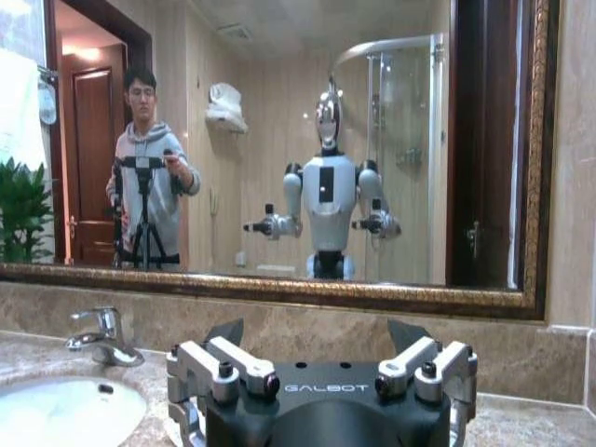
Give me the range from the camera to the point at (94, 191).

approx. 2.40 m

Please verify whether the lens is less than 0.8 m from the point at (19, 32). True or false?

false

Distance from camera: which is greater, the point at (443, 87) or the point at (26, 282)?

the point at (443, 87)

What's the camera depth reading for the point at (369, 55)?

approx. 2.45 m

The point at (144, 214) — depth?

approx. 1.76 m

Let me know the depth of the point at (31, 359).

approx. 0.84 m

